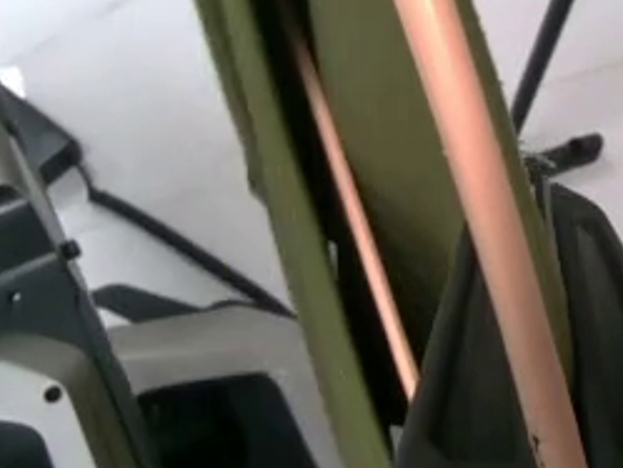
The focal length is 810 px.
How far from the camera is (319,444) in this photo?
2.693 feet

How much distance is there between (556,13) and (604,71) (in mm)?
532

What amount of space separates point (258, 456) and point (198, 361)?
4.54 inches

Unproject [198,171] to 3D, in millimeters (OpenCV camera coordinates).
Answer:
(-157, -92, 1228)

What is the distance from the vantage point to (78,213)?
1190mm

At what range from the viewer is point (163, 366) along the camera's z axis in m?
0.864

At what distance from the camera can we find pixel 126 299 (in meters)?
1.135

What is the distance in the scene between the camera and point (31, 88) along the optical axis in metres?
1.278

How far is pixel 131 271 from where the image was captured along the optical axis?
45.59 inches

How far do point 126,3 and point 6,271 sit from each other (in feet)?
3.356

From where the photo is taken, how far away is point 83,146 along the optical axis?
1.237 m

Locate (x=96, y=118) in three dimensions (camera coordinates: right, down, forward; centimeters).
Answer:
(-30.7, -17.0, 126.0)

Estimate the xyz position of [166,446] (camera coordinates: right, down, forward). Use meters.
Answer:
(-0.142, 0.215, 0.859)

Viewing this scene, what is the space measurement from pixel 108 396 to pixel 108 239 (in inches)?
31.86

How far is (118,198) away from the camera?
1196mm

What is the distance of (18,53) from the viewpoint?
4.282 ft
